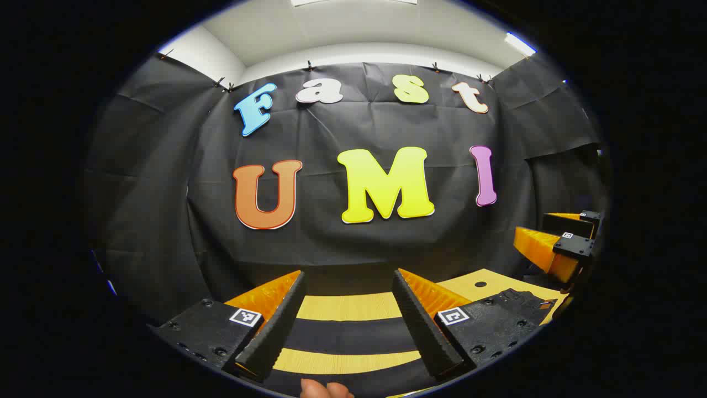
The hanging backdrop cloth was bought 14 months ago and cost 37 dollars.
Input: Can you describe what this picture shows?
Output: Two gripper jaws with square markers point toward a dark cloth backdrop with large colourful letters spelling "Fast UMI", with striped light and dark surfaces below.
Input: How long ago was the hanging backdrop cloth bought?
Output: The backdrop cloth was bought 14 months ago.
Input: Report the depth value at the spot at column 464, row 292. Tell me briefly.
Output: 20.0 in.
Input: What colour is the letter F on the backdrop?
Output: Light blue
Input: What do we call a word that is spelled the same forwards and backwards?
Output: It is called a palindrome.
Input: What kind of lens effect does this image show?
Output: Fisheye, with dark edges
Input: From the camera's viewpoint, is the spot at column 327, row 104 closer in than the spot at column 348, row 307? (yes/no)
Output: no
